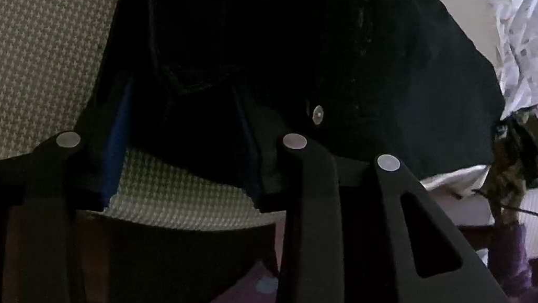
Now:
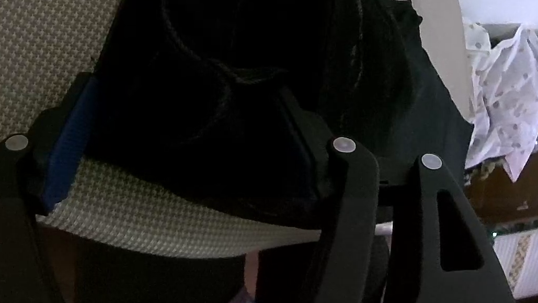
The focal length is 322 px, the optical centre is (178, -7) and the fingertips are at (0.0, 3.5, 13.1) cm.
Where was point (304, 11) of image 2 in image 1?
out of view
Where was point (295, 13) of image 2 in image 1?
out of view
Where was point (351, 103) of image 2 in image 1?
[363, 65]
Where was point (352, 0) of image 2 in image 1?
out of view
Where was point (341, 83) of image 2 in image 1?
[347, 47]
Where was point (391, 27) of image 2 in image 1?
out of view
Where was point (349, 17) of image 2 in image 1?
out of view
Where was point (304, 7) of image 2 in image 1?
out of view
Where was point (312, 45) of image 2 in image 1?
[311, 8]
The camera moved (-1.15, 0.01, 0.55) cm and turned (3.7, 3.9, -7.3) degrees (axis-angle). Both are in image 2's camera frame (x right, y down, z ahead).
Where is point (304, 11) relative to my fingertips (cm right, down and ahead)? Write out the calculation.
In image 1: out of view, so can't triangulate
Estimated depth ≈ 14.6 cm
Right of the camera ≈ 6.1 cm
Down from the camera ≈ 0.8 cm
From the fingertips = (right, down, depth) - fingertips = (6.1, 0.8, 14.6) - (0.0, 3.5, 13.1) = (6.1, -2.7, 1.5) cm
Would closing now pinch that exact spot? no
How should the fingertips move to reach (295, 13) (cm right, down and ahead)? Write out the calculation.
In image 1: out of view, so can't triangulate
Estimated depth ≈ 14.4 cm
Right of the camera ≈ 5.5 cm
Down from the camera ≈ 0.9 cm
From the fingertips = (right, down, depth) - fingertips = (5.5, 0.9, 14.4) - (0.0, 3.5, 13.1) = (5.5, -2.6, 1.3) cm
Would closing now pinch that exact spot? no
